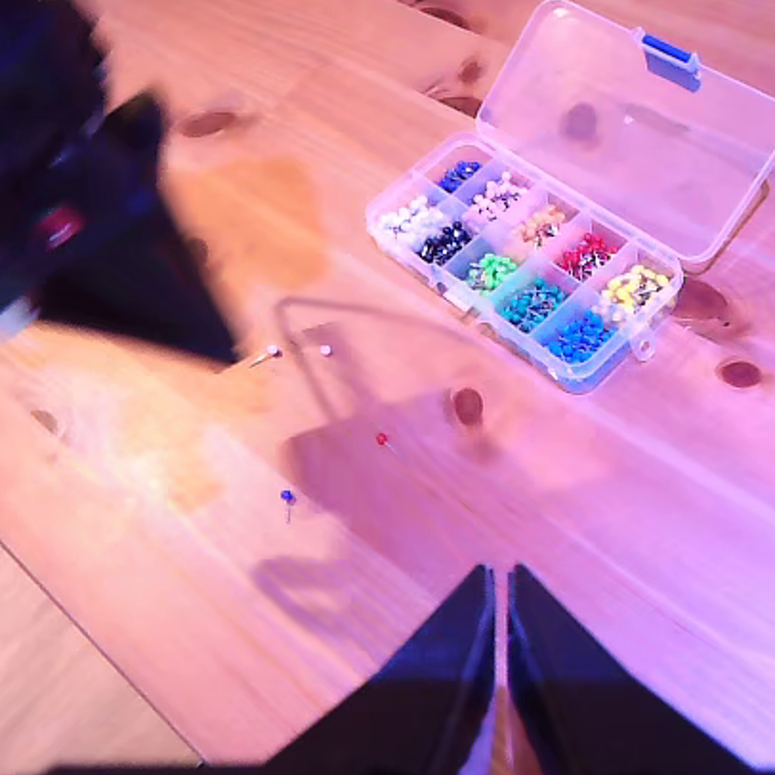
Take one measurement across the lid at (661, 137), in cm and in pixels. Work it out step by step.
Actual size ≈ 12.1 cm
Endpoints: (513, 50), (754, 193)
Size in pixels = sqrt((754 - 513)^2 + (193 - 50)^2) = 280 px
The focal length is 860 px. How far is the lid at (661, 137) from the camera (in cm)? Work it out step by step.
Depth = focal length * actual size / size in pixels = 860 * 12.1 / 280 = 37.2 cm
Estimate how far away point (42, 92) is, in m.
0.220
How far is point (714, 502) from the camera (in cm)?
29.5
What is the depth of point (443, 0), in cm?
45.5
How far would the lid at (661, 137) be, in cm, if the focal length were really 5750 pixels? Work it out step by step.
Depth = focal length * actual size / size in pixels = 5750 * 12.1 / 280 = 248.5 cm
